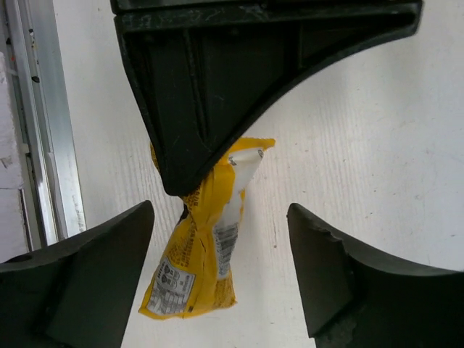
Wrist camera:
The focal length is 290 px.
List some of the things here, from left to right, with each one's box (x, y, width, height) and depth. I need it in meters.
- silver metal rail: [5, 0, 81, 245]; 0.236 m
- yellow snack wrapper: [139, 138, 136, 182]; 0.155 m

